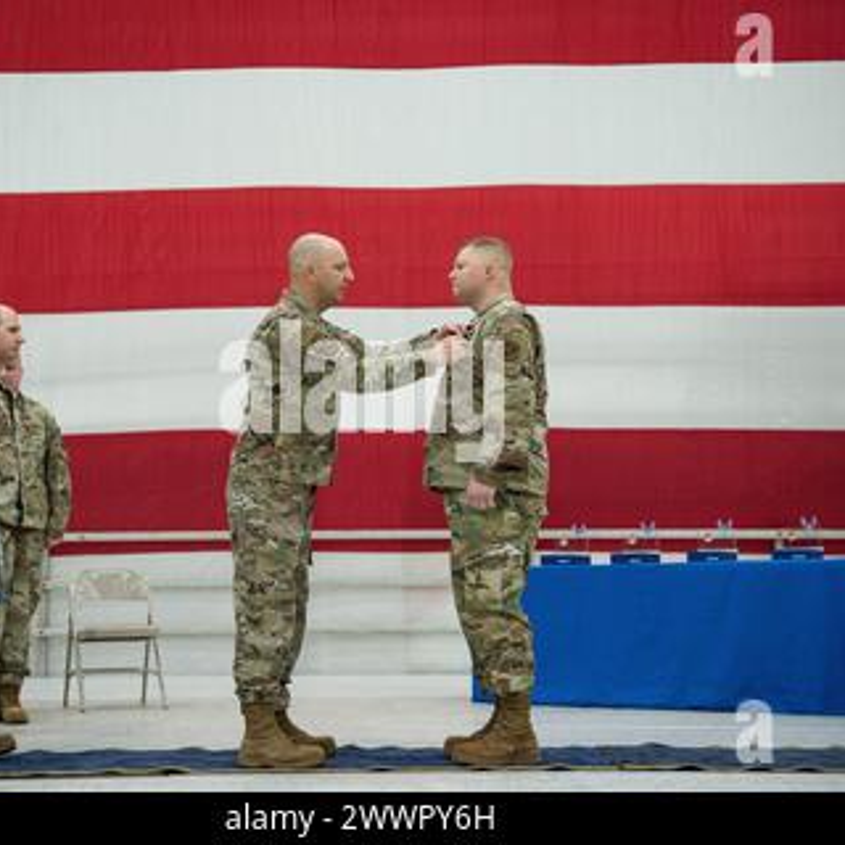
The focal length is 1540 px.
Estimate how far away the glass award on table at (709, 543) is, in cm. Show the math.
Endpoints: (686, 552), (738, 552)
True size ≈ 24.2 cm
Size in pixels = 738 - 686 = 52 px
Distance = focal length × true size / size in pixels = 1540 × 24.2 / 52 = 716.7 cm
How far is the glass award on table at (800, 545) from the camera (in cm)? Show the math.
Endpoints: (772, 549), (824, 549)
True size ≈ 24.2 cm
Size in pixels = 824 - 772 = 52 px
Distance = focal length × true size / size in pixels = 1540 × 24.2 / 52 = 716.7 cm
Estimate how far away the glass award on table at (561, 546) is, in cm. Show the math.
Endpoints: (538, 556), (592, 556)
True size ≈ 24.3 cm
Size in pixels = 592 - 538 = 54 px
Distance = focal length × true size / size in pixels = 1540 × 24.3 / 54 = 693.0 cm
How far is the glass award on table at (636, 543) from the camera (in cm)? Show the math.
Endpoints: (609, 554), (661, 555)
True size ≈ 24.3 cm
Size in pixels = √((661 - 609)² + (555 - 554)²) = 52 px
Distance = focal length × true size / size in pixels = 1540 × 24.3 / 52 = 719.7 cm
